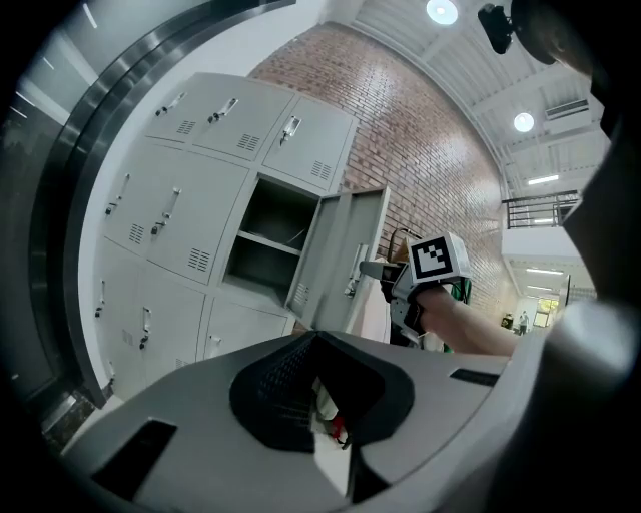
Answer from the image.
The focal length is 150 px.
Operator: What's farther from the viewpoint: the door at column 341, row 255 or the spot at pixel column 451, row 191?
Robot: spot at pixel column 451, row 191
Operator: What's farther from the viewpoint: the spot at pixel column 397, row 248 or the spot at pixel column 216, row 258?
Robot: spot at pixel column 397, row 248
Operator: What's farther from the viewpoint: the spot at pixel column 332, row 282 or the spot at pixel column 261, row 133?
Robot: spot at pixel column 261, row 133
Operator: How far off is the spot at pixel column 223, row 184 from whoever took this picture, in inches?
Robot: 17.2
